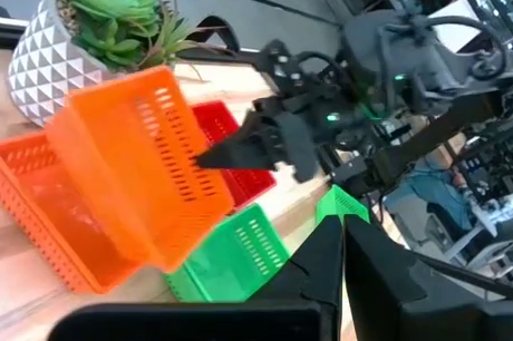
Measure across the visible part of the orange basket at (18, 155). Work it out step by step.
Real span ≈ 15.4 cm
Opposite edges: (2, 140), (109, 290)
Span in the image = √((109 - 2)² + (290 - 140)²) = 184 px
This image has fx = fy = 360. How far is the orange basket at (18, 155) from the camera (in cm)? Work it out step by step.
Distance from the camera = focal length × real span / span in the image = 360 × 15.4 / 184 = 30.1 cm
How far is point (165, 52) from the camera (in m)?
0.376
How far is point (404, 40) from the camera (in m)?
0.306
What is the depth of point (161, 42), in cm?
36.8
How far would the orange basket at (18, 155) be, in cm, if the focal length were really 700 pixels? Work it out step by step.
Distance from the camera = focal length × real span / span in the image = 700 × 15.4 / 184 = 58.6 cm
